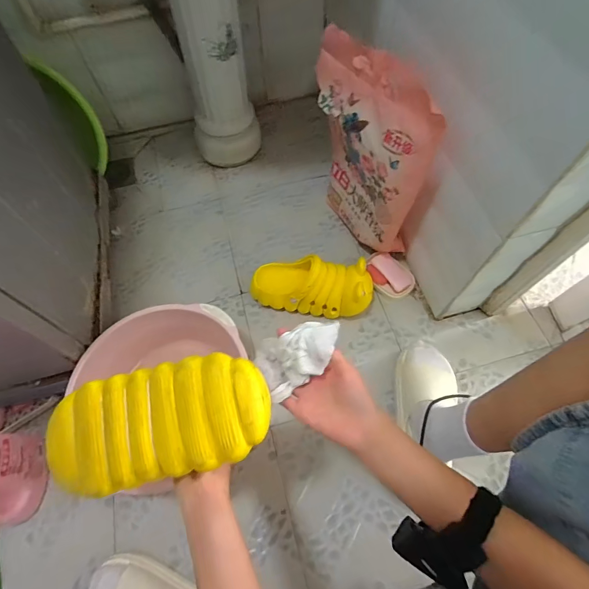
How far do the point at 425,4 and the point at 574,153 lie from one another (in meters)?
0.325

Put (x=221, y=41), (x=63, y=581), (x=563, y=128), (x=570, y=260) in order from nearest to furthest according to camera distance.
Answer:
(x=563, y=128) → (x=63, y=581) → (x=221, y=41) → (x=570, y=260)

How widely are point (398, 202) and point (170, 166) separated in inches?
27.63

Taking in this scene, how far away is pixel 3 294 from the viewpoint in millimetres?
462

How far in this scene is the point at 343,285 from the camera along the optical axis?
0.723 metres

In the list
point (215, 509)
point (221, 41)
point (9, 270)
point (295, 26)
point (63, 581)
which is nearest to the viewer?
point (215, 509)

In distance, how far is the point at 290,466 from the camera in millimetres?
649

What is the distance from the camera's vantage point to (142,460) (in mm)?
322

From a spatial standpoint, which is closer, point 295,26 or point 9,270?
point 9,270

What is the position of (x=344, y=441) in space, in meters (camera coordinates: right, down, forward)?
(0.053, 0.156, 0.373)

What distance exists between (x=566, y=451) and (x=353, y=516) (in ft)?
1.377

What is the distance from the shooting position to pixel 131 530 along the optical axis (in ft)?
2.017

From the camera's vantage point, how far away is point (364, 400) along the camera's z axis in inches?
14.73

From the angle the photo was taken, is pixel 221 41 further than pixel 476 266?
Yes

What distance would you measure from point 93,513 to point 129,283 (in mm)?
469

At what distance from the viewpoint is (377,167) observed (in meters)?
0.641

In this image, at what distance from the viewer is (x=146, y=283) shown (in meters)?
0.846

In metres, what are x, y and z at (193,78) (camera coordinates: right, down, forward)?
(-0.233, -0.500, 0.813)

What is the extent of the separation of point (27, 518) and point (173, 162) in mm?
894

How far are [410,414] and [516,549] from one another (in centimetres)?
34.6

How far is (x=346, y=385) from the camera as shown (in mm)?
385

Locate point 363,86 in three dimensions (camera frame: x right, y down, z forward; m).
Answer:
(0.116, -0.349, 0.590)

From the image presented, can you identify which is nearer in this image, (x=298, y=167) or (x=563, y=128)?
(x=563, y=128)
